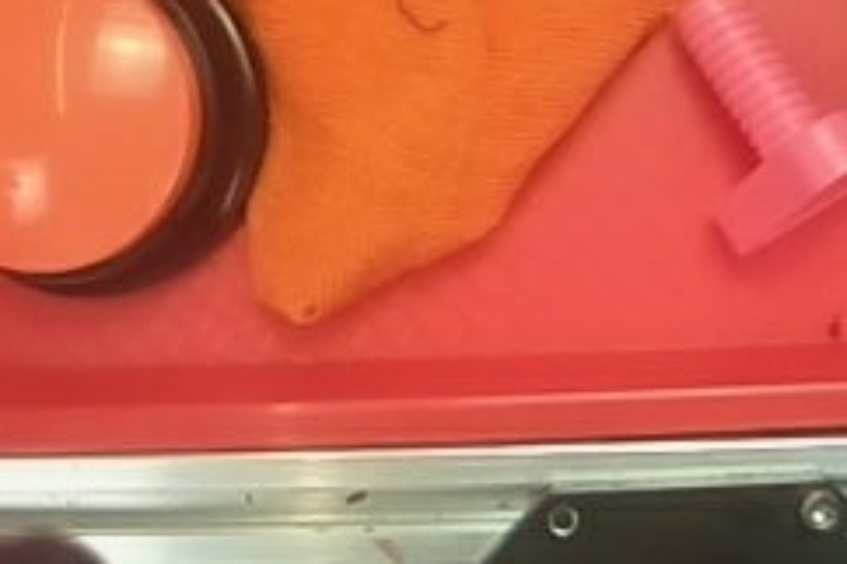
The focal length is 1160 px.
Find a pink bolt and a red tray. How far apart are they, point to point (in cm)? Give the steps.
Pink bolt: pixel (778, 117), depth ~ 26.4 cm
Red tray: pixel (586, 352), depth ~ 28.5 cm
Offset in the image plane ~ 7.2 cm
Depth offset = 28.5 - 26.4 = 2.1 cm
Straight-line distance = sqrt(offset in the image plane**2 + depth offset**2) = sqrt(7.2**2 + 2.1**2) = 7.5 cm
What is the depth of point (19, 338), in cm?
28.6
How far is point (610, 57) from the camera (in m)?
0.27
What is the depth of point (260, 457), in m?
0.28
